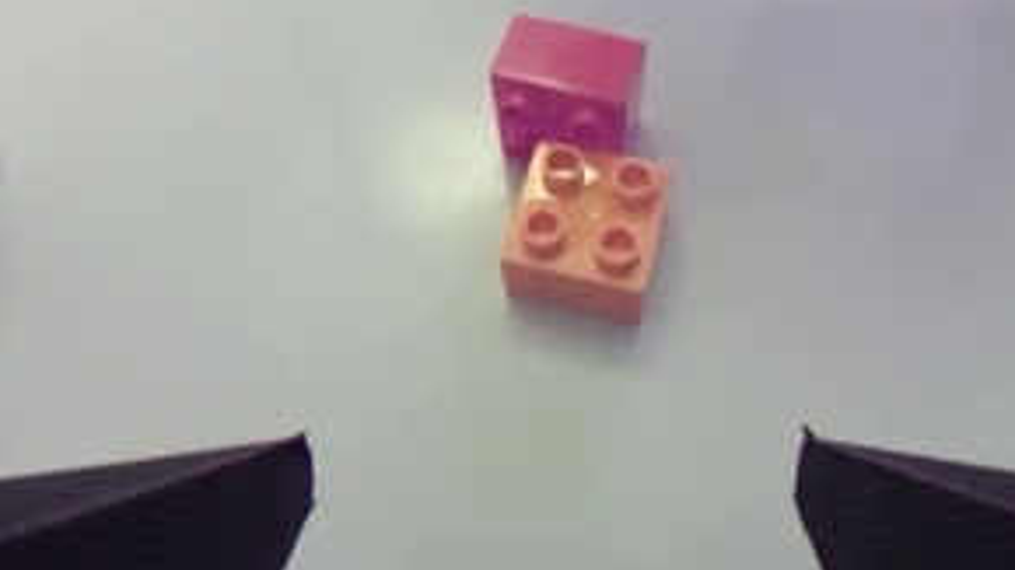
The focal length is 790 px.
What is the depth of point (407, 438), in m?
0.168
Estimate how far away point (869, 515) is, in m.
0.083
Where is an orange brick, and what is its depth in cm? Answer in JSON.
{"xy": [579, 243], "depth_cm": 16.6}
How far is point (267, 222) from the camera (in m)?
0.193
